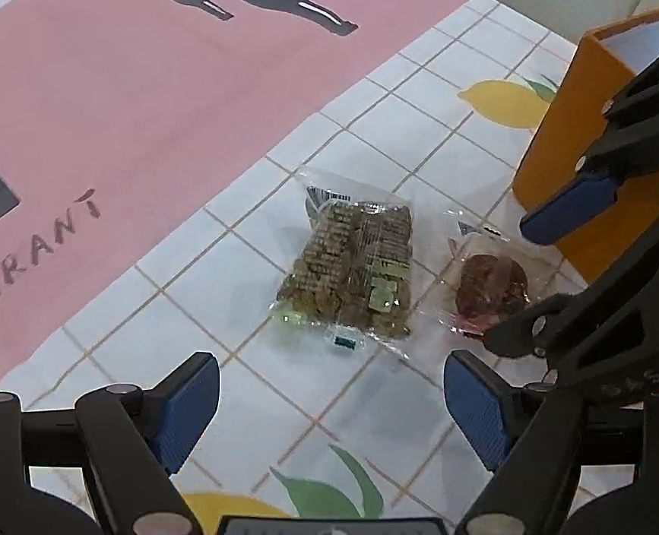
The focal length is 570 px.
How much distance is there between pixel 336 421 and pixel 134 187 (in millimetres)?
169

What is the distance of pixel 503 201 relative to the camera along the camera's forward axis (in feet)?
1.049

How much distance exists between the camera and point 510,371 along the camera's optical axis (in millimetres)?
263

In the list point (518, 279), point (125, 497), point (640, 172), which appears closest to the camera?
point (125, 497)

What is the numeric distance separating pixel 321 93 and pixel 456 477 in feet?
0.799

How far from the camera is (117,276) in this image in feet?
0.899

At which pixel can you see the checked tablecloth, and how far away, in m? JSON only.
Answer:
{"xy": [100, 86], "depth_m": 0.344}

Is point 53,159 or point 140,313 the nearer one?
point 140,313

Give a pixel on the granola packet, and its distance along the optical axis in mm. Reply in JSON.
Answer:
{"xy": [351, 272], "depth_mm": 266}

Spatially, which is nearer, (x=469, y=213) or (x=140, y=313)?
(x=140, y=313)

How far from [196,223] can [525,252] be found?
0.179m

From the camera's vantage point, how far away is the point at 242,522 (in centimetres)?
6.4

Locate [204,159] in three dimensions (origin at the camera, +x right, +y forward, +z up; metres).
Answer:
(-0.072, 0.317, 0.061)

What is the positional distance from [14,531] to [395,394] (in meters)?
0.213

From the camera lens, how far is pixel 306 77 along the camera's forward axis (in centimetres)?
36.0

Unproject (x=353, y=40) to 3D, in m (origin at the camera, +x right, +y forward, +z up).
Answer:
(0.017, 0.385, 0.163)

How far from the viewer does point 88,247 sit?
28.1 cm

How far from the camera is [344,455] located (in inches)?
9.44

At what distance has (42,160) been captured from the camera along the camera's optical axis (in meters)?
0.308
